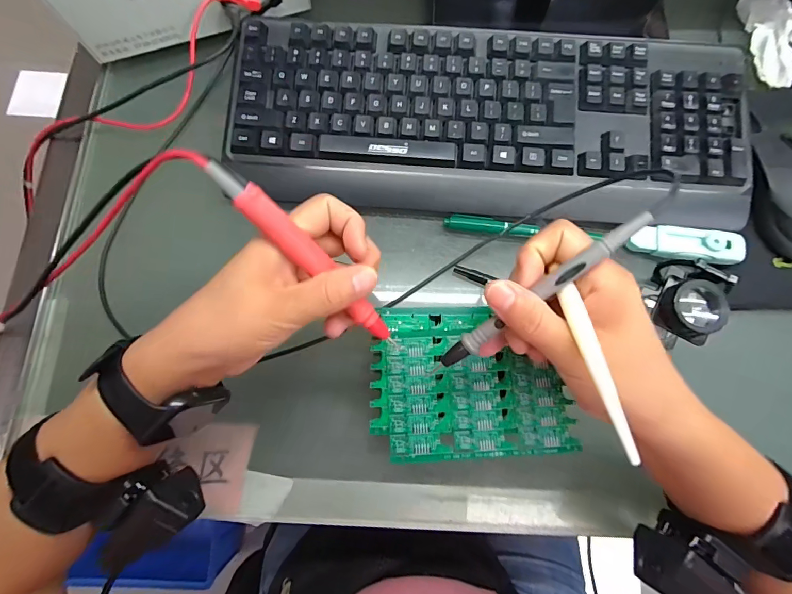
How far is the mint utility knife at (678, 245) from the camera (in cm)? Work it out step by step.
Opposite edges: (630, 238), (746, 251)
True span across the line of sight ≈ 9.5 cm
Span in pixels = √((746 - 630)² + (251 - 238)²) = 117 px
Focal length ≈ 400 px
Distance from the camera = focal length × true span / span in pixels = 400 × 9.5 / 117 = 32.5 cm
